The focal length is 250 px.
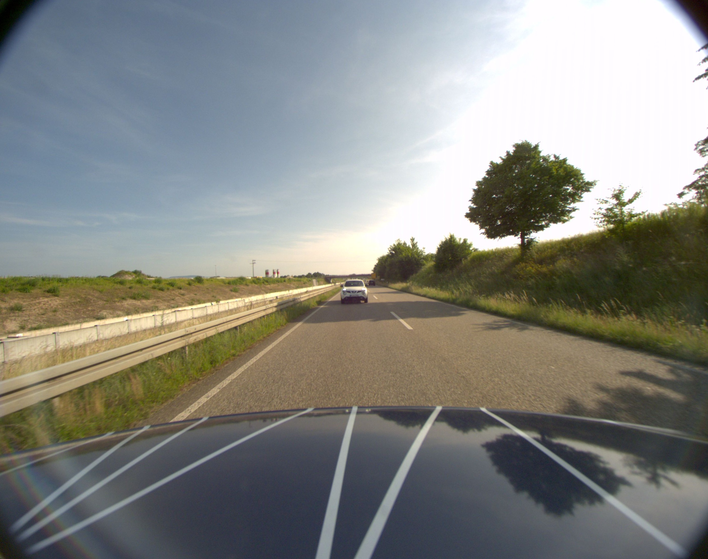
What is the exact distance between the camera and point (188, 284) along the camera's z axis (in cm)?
7062

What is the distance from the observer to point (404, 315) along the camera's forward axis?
11.1 metres

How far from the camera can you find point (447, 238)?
33158 millimetres

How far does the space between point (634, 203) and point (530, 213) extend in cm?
518

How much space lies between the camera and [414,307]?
14.2 metres

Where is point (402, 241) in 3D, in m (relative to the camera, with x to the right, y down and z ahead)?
(11.31, -9.59, 59.31)

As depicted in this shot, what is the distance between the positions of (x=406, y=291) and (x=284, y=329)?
21.1m

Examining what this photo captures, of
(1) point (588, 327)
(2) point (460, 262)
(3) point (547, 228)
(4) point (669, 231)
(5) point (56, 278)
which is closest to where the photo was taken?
(1) point (588, 327)

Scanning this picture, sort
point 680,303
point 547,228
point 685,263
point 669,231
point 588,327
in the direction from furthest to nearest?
point 547,228, point 669,231, point 685,263, point 680,303, point 588,327

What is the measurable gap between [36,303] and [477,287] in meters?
55.3

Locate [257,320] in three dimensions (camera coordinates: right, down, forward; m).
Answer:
(-2.90, 1.12, 7.37)

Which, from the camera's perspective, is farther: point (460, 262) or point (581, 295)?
point (460, 262)

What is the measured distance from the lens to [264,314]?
8409mm

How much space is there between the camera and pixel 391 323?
933 centimetres

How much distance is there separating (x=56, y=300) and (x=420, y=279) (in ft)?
177

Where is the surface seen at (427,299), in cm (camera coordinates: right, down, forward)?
(554, 131, 1916)

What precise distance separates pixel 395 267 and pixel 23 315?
2355 inches

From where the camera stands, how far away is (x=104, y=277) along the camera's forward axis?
5148 centimetres

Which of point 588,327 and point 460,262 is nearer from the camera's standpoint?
point 588,327

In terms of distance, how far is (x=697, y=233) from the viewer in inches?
361

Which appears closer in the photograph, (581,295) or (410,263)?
(581,295)

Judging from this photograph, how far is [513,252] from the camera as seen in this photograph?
71.1 feet

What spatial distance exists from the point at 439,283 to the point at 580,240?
13.8 m
